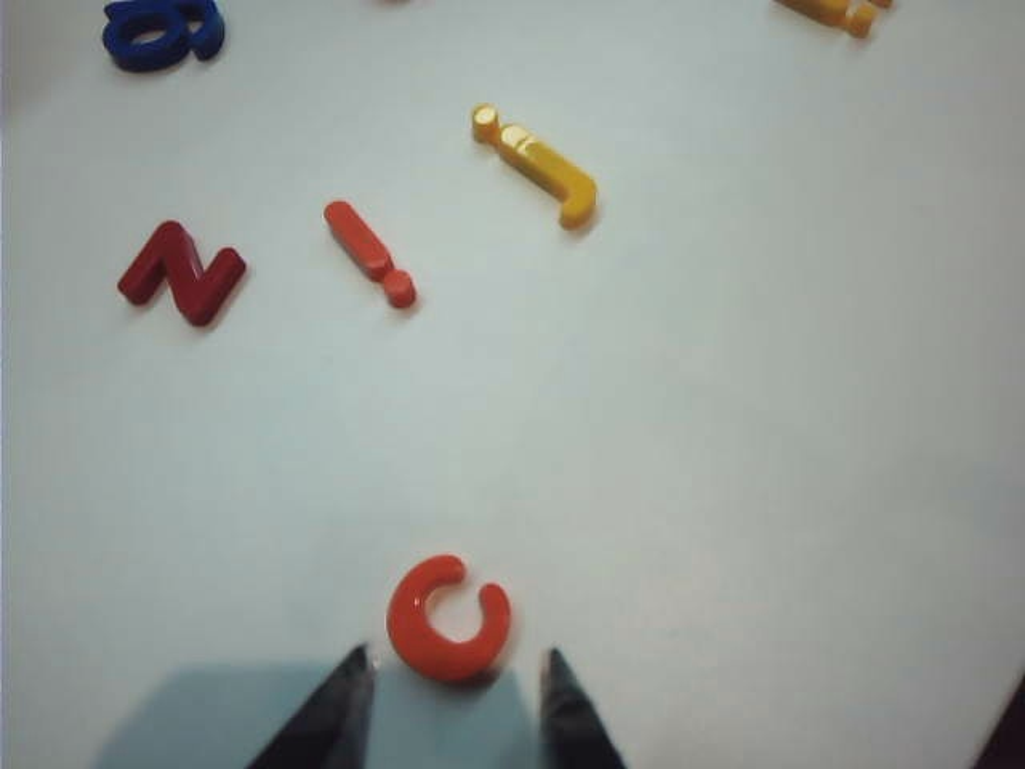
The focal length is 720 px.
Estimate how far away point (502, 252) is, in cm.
17.8
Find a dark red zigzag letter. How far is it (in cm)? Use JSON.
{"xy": [168, 255], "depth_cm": 17.3}
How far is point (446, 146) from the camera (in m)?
0.190
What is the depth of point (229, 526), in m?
0.154
